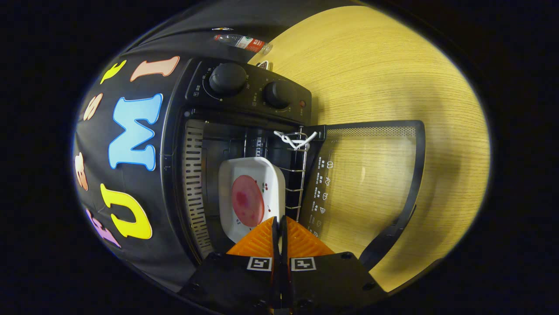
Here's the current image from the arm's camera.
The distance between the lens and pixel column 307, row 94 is 17 cm.
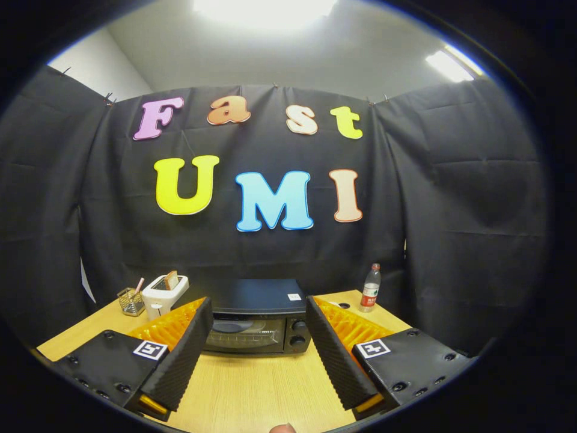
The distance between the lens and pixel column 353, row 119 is 98 cm.
